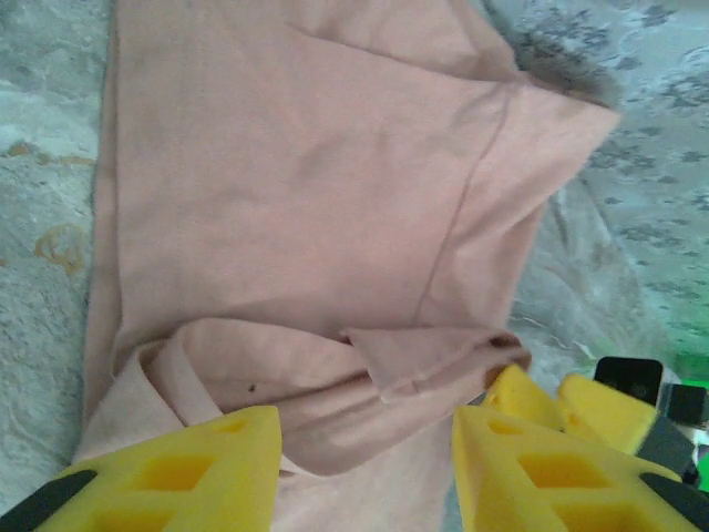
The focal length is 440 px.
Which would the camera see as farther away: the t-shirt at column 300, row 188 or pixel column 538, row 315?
pixel column 538, row 315
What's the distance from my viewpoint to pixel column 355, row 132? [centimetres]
approx. 20.7 centimetres
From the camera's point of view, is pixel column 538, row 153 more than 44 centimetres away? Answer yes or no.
no
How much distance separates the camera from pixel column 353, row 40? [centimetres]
approx. 19.8 centimetres
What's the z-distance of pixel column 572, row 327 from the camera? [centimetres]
approx. 39.4 centimetres
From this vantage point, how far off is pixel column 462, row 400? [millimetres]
approx. 233 millimetres
